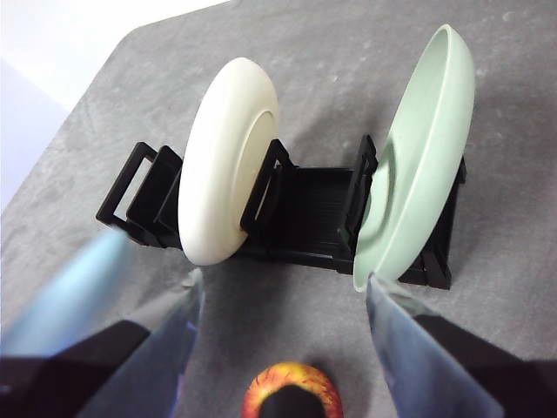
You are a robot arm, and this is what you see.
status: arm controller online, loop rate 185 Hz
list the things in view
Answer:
white dish, green plate, black rack, red-yellow object, gripper fingers, blurry light-blue object
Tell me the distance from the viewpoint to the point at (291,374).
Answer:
11 inches
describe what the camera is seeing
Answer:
A black rack on a grey surface holds a white dish and a pale green plate upright, with gripper fingers and a red-and-yellow object near the bottom edge and a blurry light-blue shape at the left.
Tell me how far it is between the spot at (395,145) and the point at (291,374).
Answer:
9 inches
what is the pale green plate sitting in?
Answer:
It's standing upright in the black rack.
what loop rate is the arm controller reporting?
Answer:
185 Hz
